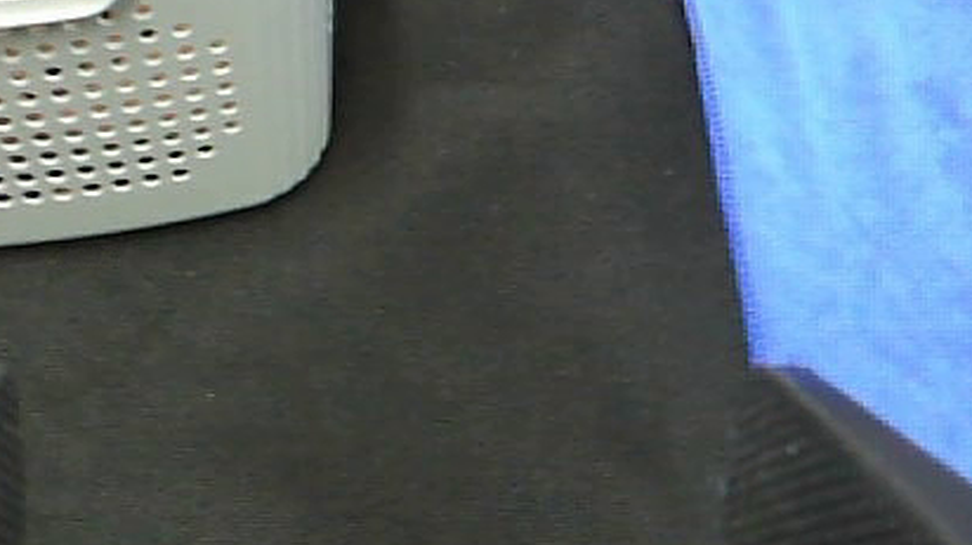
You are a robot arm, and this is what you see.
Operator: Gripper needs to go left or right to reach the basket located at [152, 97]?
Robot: Left
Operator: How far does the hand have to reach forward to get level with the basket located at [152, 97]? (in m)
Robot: About 0.256m
